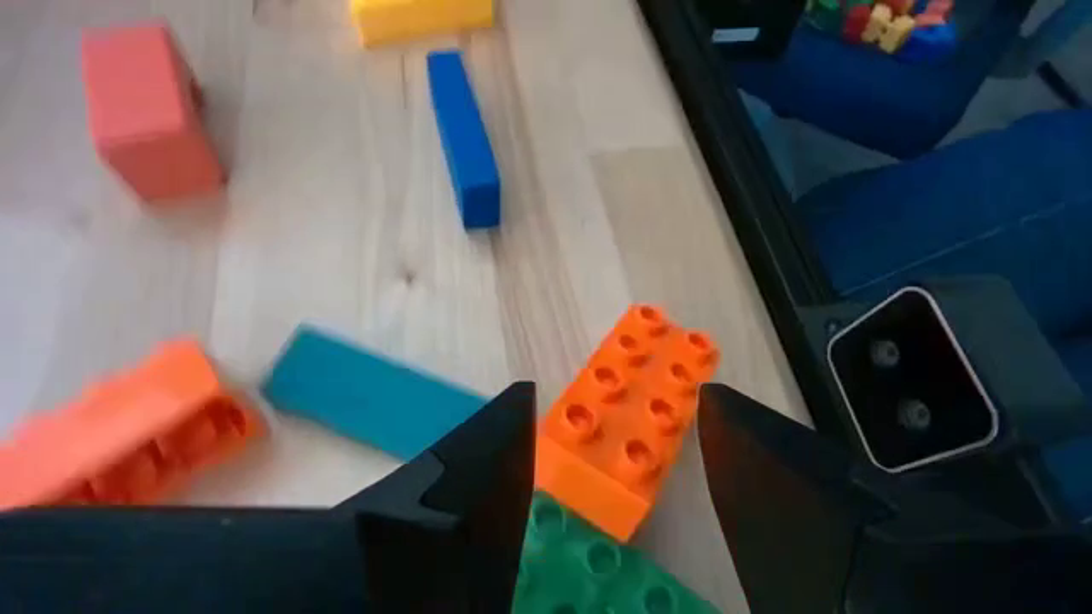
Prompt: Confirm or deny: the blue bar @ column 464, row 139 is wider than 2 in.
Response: No

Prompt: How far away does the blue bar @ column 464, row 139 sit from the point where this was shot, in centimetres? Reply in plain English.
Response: The z-distance from the camera to the blue bar @ column 464, row 139 is 19.7 cm.

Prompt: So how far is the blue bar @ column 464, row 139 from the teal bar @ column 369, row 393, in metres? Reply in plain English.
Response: The segment joining the blue bar @ column 464, row 139 and the teal bar @ column 369, row 393 has a length of 0.096 m.

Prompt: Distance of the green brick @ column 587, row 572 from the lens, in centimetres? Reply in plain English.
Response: The green brick @ column 587, row 572 lies at roughly 12.7 cm from the camera.

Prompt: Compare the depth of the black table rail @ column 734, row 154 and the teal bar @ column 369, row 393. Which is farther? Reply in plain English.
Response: Between the black table rail @ column 734, row 154 and the teal bar @ column 369, row 393, the one lying at greater depth is the black table rail.

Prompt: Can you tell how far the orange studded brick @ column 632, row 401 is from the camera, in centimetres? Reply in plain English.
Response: Looking through the camera, the orange studded brick @ column 632, row 401 is about 14.2 cm away.

